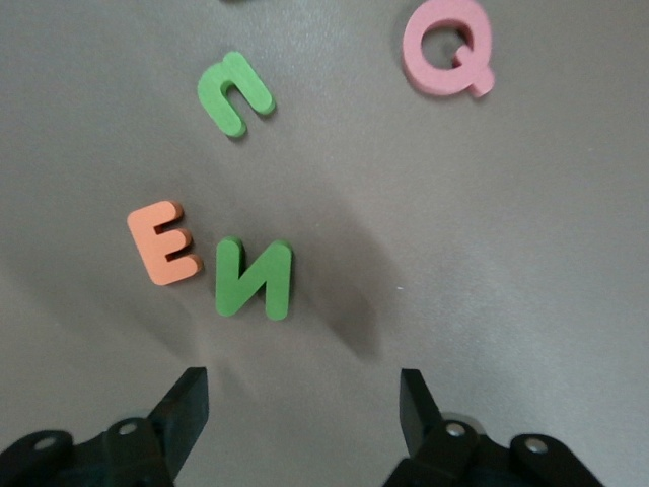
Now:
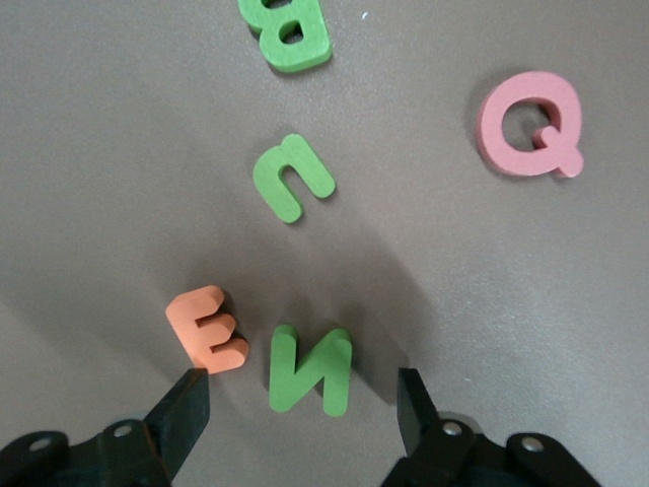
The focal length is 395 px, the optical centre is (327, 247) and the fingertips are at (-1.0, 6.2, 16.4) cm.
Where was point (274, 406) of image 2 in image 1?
[220, 310]
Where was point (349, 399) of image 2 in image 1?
[290, 306]
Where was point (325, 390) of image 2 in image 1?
[266, 294]
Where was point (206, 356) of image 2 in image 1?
[162, 264]
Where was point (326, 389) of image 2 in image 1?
[267, 294]
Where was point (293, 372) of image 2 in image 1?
[237, 278]
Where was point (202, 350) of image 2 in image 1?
[159, 258]
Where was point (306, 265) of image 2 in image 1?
[250, 179]
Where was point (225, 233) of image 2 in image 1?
[175, 150]
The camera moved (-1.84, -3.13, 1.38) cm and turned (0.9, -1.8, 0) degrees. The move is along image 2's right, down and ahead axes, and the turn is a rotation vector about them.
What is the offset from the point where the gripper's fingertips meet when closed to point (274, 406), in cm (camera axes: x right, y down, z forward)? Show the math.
Same point in image 1: (220, 310)
Lens distortion: small
Corrected for the turn = (220, 310) rotated by (-0.9, 1.8, 0) degrees = (233, 316)
Disparity in y = 316 - 406 = -90 px
Pixels from centre = 316 - 247 = 69 px
Depth = (focal length * move down - pixels from centre * move ahead) / disparity = (395 * (-3.13) - 69 * 1.38) / (-90) = (-1236.35 - 95.22) / (-90) = -1331.57 / (-90) = 14.8 cm
Right of the camera = (x - centre x) * depth / focal length = (274 - 327) * 14.8 / 395 = -2.0 cm
Down from the camera = (y - centre y) * depth / focal length = (406 - 247) * 14.8 / 395 = 6.0 cm
Offset = (right, down, depth) - fingertips = (-2.0, 6.0, 14.8) - (-1.0, 6.2, 16.4) = (-1.0, -0.2, -1.6) cm
Between the fingers? yes
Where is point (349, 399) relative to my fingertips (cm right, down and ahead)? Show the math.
Same point in image 1: (290, 306)
Lens distortion: small
Corrected for the turn = (290, 306) rotated by (-0.9, 1.8, 0) degrees = (302, 312)
Disparity in y = 312 - 399 = -87 px
Pixels from centre = 312 - 247 = 65 px
Depth = (focal length * move down - pixels from centre * move ahead) / disparity = (395 * (-3.13) - 65 * 1.38) / (-87) = (-1236.35 - 89.7) / (-87) = -1326.05 / (-87) = 15.2 cm
Right of the camera = (x - centre x) * depth / focal length = (349 - 327) * 15.2 / 395 = 0.8 cm
Down from the camera = (y - centre y) * depth / focal length = (399 - 247) * 15.2 / 395 = 5.8 cm
Offset = (right, down, depth) - fingertips = (0.8, 5.8, 15.2) - (-1.0, 6.2, 16.4) = (1.8, -0.4, -1.2) cm
Between the fingers? yes
